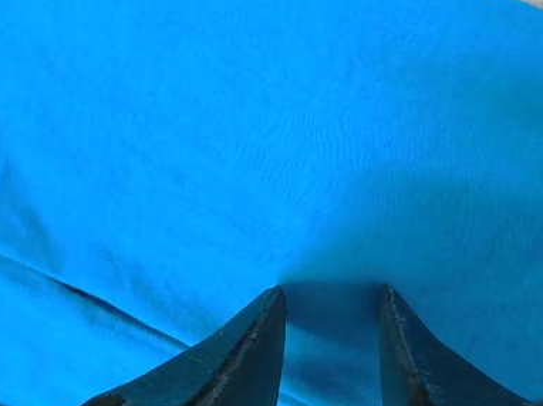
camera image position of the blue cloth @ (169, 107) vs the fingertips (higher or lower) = Higher
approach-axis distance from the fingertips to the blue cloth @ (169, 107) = 3.1 centimeters
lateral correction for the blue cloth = Left
